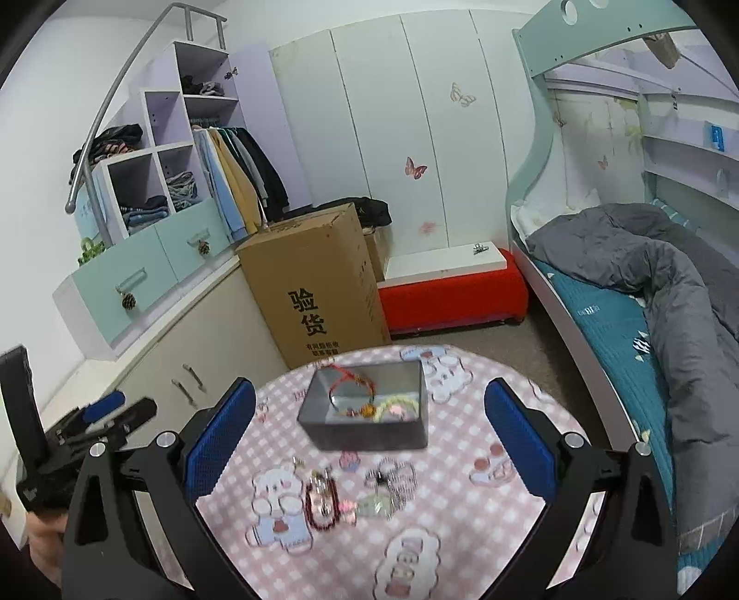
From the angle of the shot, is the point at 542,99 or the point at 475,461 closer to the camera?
the point at 475,461

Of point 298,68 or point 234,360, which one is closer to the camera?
point 234,360

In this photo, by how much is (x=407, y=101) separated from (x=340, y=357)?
139.4 centimetres

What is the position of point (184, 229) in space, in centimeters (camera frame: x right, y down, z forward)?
(-69.8, -27.2, 90.2)

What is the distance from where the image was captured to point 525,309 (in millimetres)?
1369

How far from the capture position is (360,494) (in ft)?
0.875

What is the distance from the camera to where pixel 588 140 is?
1.099 meters

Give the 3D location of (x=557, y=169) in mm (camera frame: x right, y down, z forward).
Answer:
(1084, -758, 1248)

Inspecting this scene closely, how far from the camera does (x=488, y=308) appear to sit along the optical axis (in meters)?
1.397

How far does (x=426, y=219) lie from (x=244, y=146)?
1.080 metres

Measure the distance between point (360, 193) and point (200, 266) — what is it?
95.5 cm

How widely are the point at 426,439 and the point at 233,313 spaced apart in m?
0.934

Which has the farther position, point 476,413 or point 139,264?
point 139,264

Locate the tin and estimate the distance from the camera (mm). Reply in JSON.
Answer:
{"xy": [370, 434], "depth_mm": 290}

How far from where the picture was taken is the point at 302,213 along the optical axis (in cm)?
149.6

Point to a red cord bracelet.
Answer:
[351,386]

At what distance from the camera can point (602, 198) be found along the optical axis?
1239 millimetres

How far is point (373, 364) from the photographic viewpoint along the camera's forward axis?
36.0 cm

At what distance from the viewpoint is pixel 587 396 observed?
0.907 metres
